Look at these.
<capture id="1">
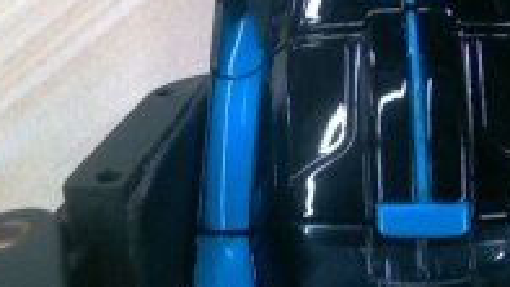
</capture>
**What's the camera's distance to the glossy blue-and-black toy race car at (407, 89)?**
7.6 cm or so.

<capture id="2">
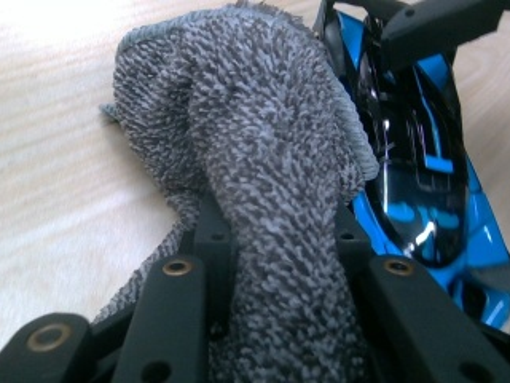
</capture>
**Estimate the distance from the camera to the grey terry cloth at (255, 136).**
It's 7.0 cm away.

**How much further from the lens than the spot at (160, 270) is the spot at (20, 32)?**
The spot at (20, 32) sits 5.8 cm further back.

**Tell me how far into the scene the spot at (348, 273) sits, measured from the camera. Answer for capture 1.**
That's 7.7 cm.

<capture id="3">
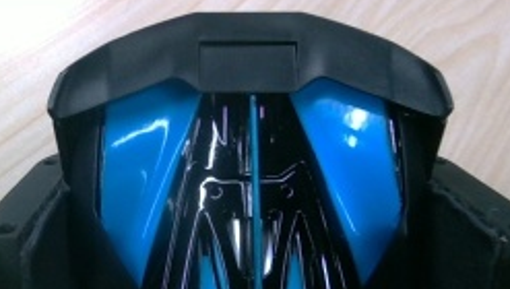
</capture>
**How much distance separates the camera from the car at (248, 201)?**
7.6 cm, roughly.

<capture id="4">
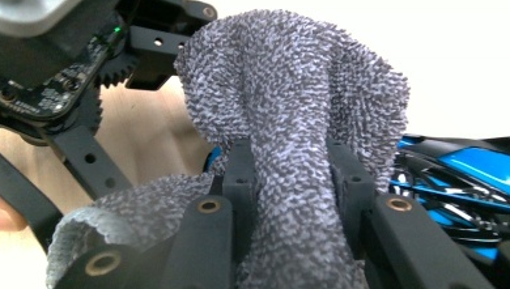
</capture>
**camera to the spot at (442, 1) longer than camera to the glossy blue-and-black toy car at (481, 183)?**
Yes.

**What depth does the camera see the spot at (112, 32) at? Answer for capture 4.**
I'd estimate 10.4 cm.

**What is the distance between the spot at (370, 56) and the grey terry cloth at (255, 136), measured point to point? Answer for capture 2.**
Close to 9.4 cm.

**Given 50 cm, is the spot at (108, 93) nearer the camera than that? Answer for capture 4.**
Yes.

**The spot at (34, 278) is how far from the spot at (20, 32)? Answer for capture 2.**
Best guess: 9.2 cm.

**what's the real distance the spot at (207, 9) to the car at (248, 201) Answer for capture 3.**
They're about 19.6 cm apart.

